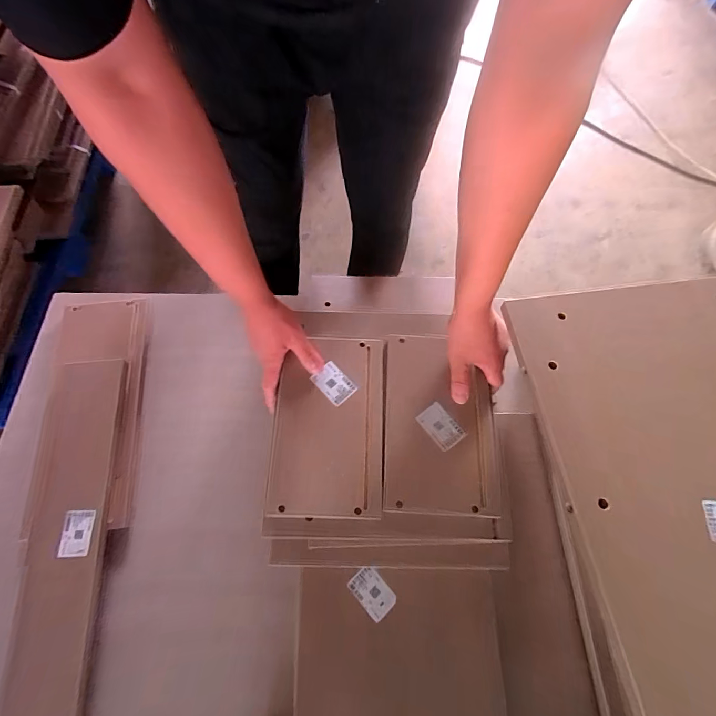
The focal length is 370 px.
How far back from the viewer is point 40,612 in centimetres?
52.7

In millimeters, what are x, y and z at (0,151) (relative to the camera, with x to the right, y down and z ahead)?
(-919, -530, 962)

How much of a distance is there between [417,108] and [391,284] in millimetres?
284

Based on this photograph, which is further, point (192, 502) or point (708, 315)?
point (192, 502)

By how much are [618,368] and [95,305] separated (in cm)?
86.6

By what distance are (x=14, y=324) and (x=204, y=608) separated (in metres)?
0.95

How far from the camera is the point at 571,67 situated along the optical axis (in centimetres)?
28.6

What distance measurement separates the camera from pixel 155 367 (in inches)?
26.79

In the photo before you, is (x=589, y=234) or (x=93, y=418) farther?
(x=589, y=234)

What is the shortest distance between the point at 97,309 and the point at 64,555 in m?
0.41

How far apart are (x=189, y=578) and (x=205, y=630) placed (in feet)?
0.24

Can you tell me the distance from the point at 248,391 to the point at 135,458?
20.7 centimetres

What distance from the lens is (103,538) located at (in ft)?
1.81

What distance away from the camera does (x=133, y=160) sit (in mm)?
327

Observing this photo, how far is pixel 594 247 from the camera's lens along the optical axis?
139.3 centimetres

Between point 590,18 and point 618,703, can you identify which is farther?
point 618,703

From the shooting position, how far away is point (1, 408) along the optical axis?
0.96 metres

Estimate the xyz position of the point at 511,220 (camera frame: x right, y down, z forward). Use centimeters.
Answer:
(16.6, -14.9, 40.4)

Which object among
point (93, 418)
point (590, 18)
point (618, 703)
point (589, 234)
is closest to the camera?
point (590, 18)

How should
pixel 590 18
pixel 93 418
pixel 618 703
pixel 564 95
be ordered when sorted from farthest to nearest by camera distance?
pixel 93 418
pixel 618 703
pixel 564 95
pixel 590 18

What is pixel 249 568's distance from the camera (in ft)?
1.90

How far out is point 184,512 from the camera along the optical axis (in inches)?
23.73

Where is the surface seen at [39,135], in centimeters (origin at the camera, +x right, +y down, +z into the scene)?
(-90.8, -63.3, 106.8)
